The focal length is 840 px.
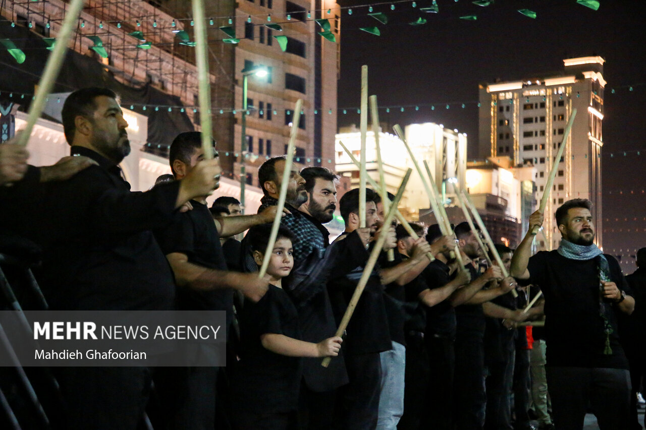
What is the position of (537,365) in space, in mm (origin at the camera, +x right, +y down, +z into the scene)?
(2628, 1851, 10281)

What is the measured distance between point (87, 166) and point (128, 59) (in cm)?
3023

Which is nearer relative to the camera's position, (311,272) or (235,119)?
(311,272)

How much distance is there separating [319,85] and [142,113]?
26.1 m

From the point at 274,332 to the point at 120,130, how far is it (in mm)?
1318

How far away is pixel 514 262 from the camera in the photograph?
5926mm

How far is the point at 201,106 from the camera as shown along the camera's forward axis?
3.17 meters

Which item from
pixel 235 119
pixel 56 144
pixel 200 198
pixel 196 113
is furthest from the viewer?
pixel 235 119

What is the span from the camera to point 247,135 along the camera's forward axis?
163ft

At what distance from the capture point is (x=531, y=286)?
11547 millimetres

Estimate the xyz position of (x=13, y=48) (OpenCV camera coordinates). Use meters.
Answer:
(-4.19, -2.26, 11.35)

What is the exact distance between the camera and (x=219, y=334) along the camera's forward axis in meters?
4.07

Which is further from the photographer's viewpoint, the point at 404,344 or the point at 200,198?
the point at 404,344

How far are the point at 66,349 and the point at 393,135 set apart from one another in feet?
226

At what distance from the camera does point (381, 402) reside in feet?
18.3

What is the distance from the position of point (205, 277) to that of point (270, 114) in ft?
156

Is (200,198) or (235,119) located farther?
(235,119)

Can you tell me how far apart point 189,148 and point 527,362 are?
655 cm

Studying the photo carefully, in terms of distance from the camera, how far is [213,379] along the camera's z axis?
401 cm

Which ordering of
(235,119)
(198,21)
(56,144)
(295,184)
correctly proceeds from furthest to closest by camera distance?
(235,119) → (56,144) → (295,184) → (198,21)

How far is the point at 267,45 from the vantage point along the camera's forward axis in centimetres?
5169

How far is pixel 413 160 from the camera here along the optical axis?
6.02 m

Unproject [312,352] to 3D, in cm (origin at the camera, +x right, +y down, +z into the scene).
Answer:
(-6, 70, 427)
